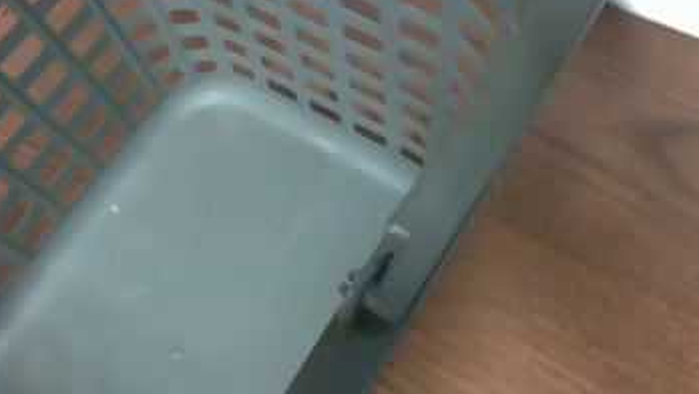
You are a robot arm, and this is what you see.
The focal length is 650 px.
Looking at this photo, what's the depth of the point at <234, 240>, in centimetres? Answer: It's about 43.8 centimetres away.
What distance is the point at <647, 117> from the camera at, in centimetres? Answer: 47.1 centimetres from the camera.
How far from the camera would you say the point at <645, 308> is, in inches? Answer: It's roughly 16.4 inches from the lens.
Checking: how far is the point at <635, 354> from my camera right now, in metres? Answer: The point at <635, 354> sits about 0.404 metres away.
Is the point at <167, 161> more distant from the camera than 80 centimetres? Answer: No.
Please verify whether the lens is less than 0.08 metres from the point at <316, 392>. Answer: No.
